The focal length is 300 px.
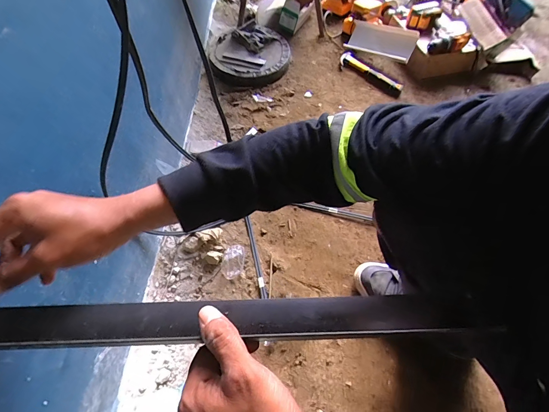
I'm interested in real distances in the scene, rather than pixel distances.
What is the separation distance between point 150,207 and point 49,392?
33.4 centimetres

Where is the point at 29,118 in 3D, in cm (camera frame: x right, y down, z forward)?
(-29.9, -10.6, 36.9)

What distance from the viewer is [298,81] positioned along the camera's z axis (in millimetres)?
1072

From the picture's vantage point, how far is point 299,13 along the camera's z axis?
114.5cm

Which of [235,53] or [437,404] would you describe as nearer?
[437,404]

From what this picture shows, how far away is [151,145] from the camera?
710mm

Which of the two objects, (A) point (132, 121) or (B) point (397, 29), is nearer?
(A) point (132, 121)

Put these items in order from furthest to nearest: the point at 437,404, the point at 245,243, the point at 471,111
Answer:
the point at 245,243, the point at 437,404, the point at 471,111

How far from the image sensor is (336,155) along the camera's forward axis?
0.330 meters

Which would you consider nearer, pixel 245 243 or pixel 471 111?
pixel 471 111

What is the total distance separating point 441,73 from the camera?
1.072 meters

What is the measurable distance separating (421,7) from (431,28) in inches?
3.18

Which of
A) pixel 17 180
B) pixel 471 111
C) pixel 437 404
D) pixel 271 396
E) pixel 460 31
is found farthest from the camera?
pixel 460 31

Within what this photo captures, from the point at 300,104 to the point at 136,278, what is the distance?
2.402 feet

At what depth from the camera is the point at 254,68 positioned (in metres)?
1.064

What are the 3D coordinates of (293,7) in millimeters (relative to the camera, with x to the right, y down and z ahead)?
(73, -745, 1132)

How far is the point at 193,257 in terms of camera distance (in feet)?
2.519

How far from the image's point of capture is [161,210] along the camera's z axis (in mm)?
299

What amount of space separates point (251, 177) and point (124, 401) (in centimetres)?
55.4

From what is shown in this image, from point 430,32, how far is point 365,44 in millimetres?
230

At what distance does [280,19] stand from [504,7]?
846mm

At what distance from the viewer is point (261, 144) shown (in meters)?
0.339

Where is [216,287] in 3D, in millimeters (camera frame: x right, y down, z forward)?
(-144, 202, 752)
